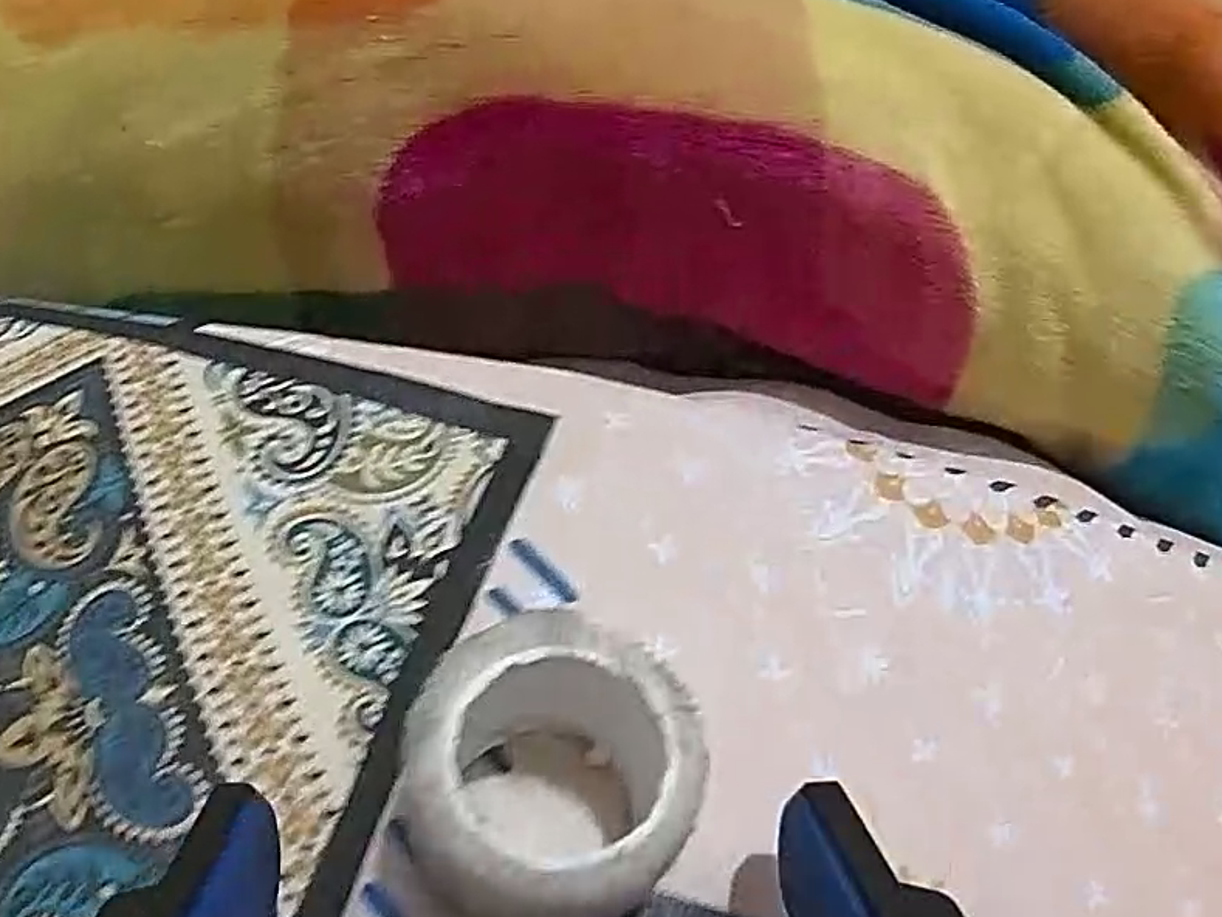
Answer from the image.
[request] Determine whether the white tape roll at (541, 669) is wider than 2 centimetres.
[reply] Yep
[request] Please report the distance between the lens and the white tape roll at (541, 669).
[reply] Roughly 11.8 centimetres.
